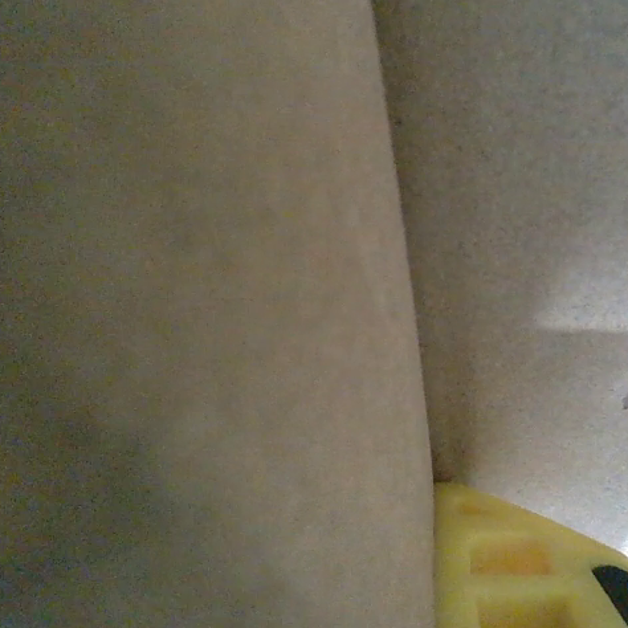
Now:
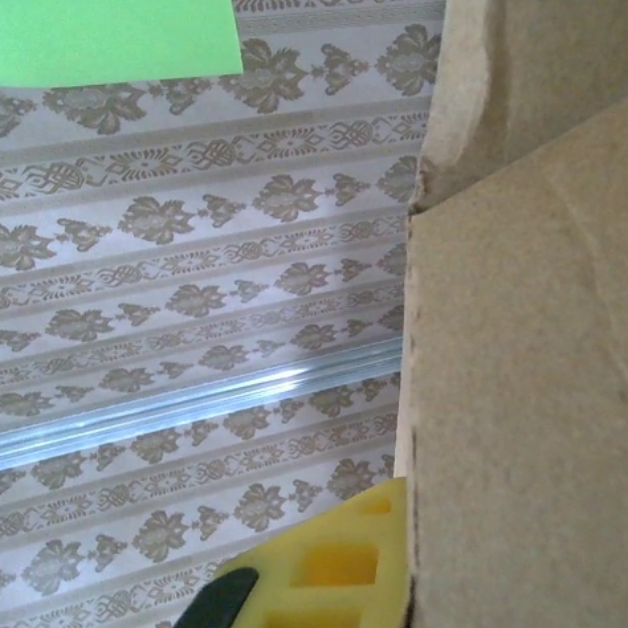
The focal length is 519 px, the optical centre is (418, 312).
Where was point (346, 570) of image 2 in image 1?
moved
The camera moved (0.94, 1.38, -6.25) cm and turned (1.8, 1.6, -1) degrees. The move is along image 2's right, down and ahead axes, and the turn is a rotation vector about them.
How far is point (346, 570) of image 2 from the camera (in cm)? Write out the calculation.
Match in image 1: it moved, so can't triangulate
Estimated depth ≈ 7.3 cm
